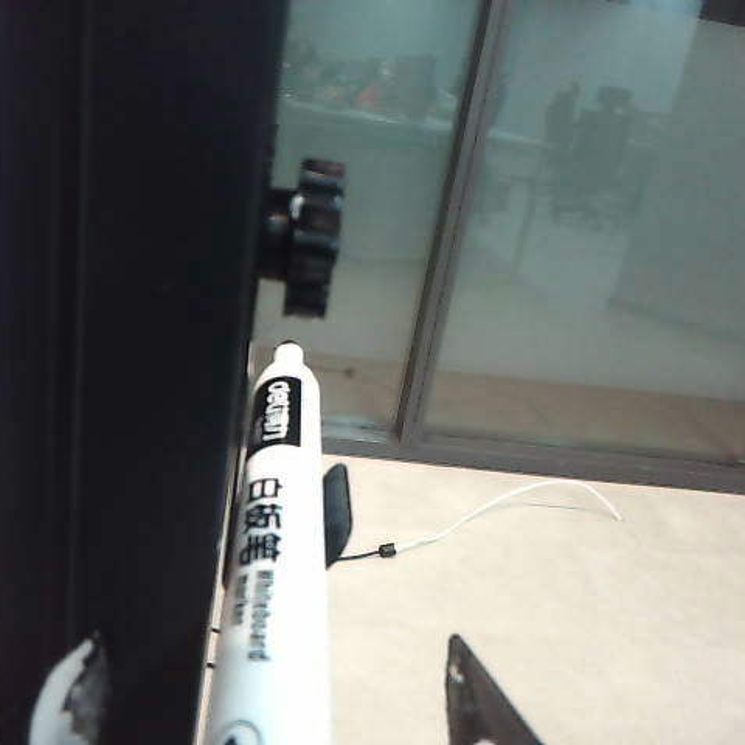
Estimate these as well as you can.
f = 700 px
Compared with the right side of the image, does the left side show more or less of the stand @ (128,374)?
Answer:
more
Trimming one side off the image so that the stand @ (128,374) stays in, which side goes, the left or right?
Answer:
right
